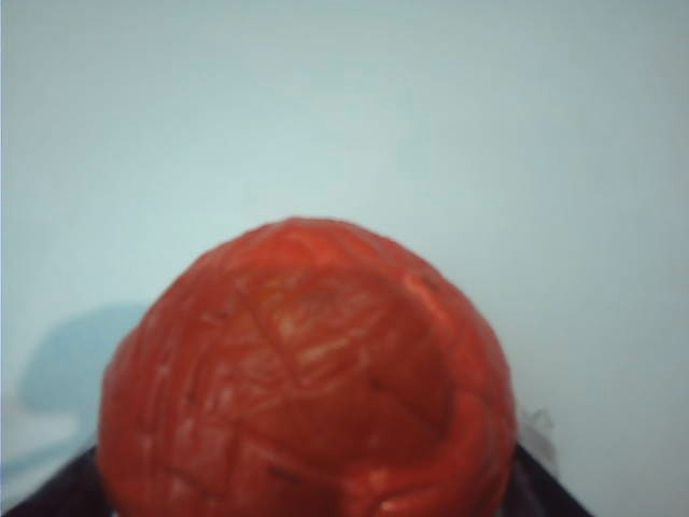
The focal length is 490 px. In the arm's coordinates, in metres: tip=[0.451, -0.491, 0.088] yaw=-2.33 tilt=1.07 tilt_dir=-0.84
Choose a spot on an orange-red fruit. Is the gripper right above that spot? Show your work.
Orange-red fruit: at (309, 376)
Where the gripper would land: (305, 455)
Offset right in the picture ≈ -0.002 m
Offset up in the picture ≈ 0.005 m
Picture right, in the arm's axes = (cos(yaw), sin(yaw)) = (cos(-2.33), sin(-2.33)) = (-0.688, -0.725)
Picture up, in the arm's axes = (-sin(yaw), cos(yaw)) = (0.725, -0.688)
Move = offset right * picture right + offset up * picture up = -0.002 * (-0.688, -0.725) + 0.005 * (0.725, -0.688) = (0.005, -0.002) m
New position = tip + move = (0.451, -0.491) + (0.005, -0.002) = (0.456, -0.493) m
Distance to move = sqrt(0.005^2 + (-0.002)^2) = 0.005 m
Lined up (within 0.02 m)? 0.005 < 0.02, so yes
